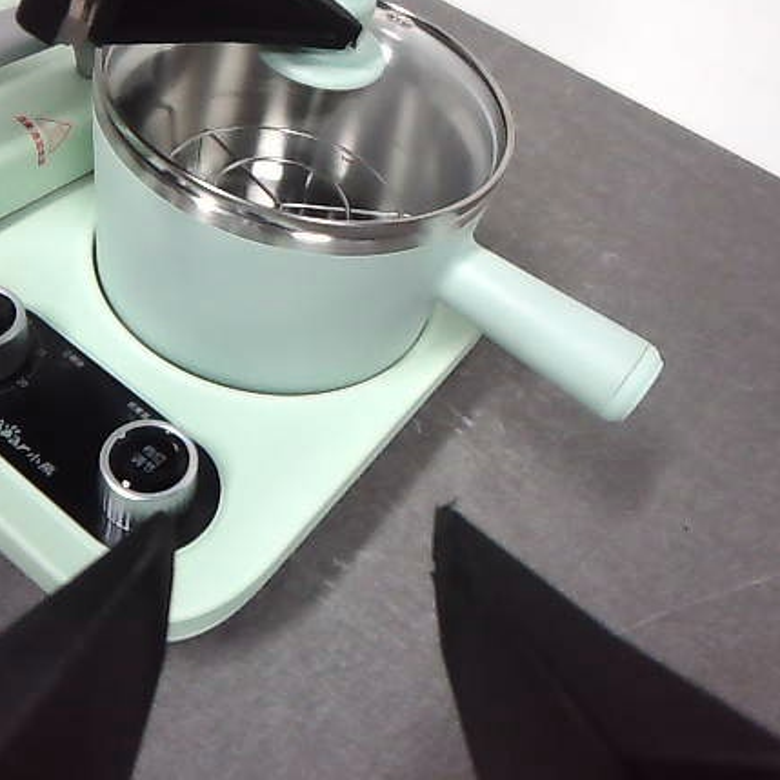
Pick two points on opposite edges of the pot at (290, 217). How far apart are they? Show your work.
Physical size ≈ 15.5 cm
Edges: (365, 378), (394, 6)
Size in pixels = √((394 - 365)² + (378 - 6)²) = 373 px
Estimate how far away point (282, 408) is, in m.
0.321
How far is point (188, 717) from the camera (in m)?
0.294
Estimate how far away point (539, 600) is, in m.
0.092
